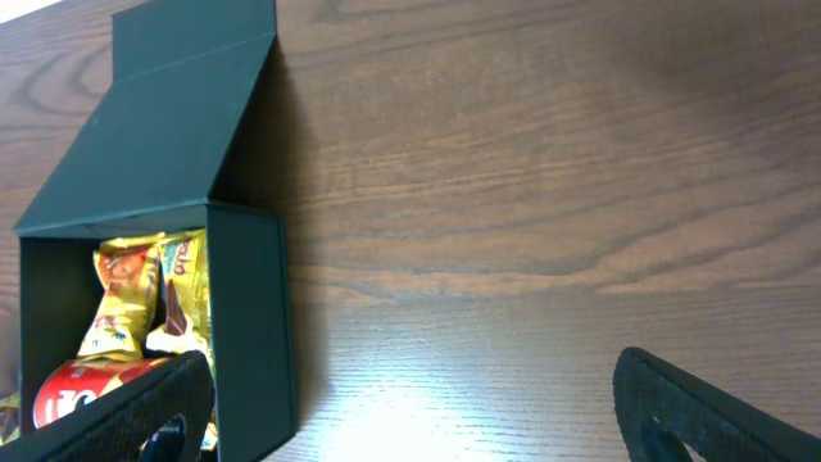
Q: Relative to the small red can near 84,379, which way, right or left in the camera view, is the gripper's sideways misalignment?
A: Right
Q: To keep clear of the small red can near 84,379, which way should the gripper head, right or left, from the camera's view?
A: Right
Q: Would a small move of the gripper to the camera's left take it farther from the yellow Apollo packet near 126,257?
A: No
